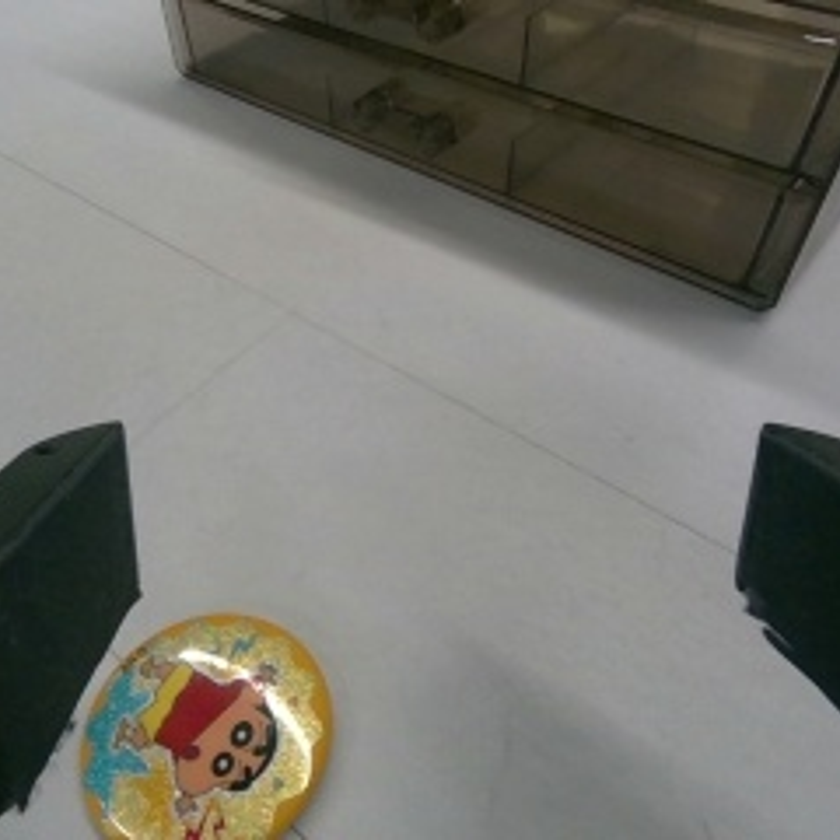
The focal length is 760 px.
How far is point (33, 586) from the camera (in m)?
0.071
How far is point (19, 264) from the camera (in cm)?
23.0
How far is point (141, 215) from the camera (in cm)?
24.1
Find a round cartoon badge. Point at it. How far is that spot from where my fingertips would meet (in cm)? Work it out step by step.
Where the fingertips would meet: at (426, 463), depth ≈ 11.2 cm
Round cartoon badge: at (204, 750), depth ≈ 12.8 cm
Ahead = object depth − fingertip depth = 12.8 − 11.2 = 1.6 cm
Right of the fingertips ≈ -3.6 cm
Down from the fingertips ≈ 4.9 cm
Total distance = √(ahead² + right² + down²) = √(1.6² + (-3.6)² + 4.9²) = 6.3 cm
